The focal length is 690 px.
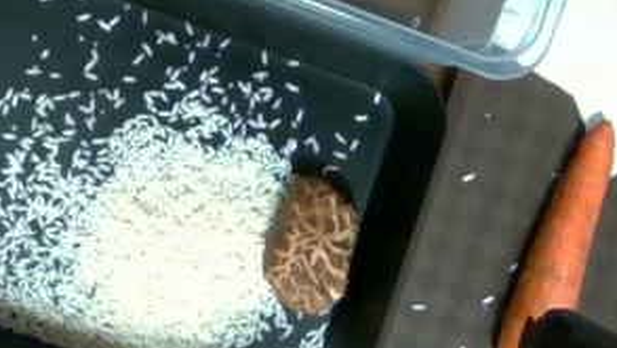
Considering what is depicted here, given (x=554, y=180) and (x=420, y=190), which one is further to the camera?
(x=554, y=180)

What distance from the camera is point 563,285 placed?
1.178ft

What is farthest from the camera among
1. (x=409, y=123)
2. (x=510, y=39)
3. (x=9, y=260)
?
(x=409, y=123)

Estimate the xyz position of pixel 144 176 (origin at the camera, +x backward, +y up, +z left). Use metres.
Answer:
(-0.326, -0.001, 0.080)

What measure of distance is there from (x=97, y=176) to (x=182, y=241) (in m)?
0.052

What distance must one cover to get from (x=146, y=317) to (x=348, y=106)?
143 mm

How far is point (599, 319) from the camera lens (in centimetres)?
38.9

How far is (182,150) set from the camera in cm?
32.9

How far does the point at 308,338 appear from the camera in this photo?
0.351 meters

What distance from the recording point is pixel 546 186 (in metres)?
0.377

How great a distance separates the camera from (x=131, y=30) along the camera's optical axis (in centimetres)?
31.9

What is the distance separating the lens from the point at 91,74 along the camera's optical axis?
1.037 feet

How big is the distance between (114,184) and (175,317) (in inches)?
2.79

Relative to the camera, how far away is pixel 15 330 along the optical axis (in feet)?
1.037

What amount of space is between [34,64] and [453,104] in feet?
0.690

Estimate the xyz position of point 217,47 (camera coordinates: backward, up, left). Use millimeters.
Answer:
(-330, 62, 45)

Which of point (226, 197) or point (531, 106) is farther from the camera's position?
point (531, 106)

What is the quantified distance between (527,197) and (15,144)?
259 millimetres

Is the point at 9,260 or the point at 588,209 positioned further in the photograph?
the point at 588,209

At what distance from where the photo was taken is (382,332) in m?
0.344

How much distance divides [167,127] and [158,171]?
2.2 cm

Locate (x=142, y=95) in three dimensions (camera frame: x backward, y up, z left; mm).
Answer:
(-323, 38, 81)

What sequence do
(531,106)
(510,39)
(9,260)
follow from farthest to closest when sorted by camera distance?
(531,106) → (9,260) → (510,39)
